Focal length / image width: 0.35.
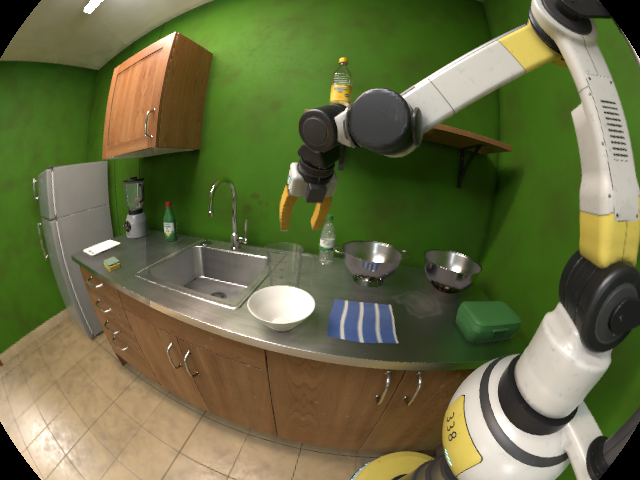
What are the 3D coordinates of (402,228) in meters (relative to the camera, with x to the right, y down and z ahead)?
(0.381, -0.053, 0.975)

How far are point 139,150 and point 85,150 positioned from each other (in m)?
1.690

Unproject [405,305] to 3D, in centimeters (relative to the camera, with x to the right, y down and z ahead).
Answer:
(28.8, 22.1, 68.7)

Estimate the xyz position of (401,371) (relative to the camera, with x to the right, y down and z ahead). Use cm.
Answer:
(22.2, 35.9, 50.4)

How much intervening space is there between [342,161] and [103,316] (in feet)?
5.250

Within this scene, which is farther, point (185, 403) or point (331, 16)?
point (185, 403)

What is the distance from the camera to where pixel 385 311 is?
65.1cm

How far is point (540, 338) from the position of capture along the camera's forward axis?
0.583 feet

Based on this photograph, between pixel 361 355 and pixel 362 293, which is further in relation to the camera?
pixel 362 293

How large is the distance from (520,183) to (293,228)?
1068 mm

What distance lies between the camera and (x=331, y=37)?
29.76 inches

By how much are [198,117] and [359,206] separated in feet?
3.190

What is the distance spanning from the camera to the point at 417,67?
738 mm

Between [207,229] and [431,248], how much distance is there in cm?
120.2

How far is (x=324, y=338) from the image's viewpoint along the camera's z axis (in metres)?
0.525

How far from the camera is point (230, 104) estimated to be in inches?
36.81

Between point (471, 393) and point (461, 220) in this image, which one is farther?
point (461, 220)

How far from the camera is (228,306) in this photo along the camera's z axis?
0.604 m

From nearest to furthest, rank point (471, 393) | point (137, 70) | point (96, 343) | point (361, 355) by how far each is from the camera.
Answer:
point (471, 393) → point (361, 355) → point (137, 70) → point (96, 343)

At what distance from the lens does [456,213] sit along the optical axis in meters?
0.906

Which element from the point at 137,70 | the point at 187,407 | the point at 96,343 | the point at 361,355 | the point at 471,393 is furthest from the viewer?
the point at 96,343

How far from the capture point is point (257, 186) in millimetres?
1039

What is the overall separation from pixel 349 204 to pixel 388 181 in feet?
0.675
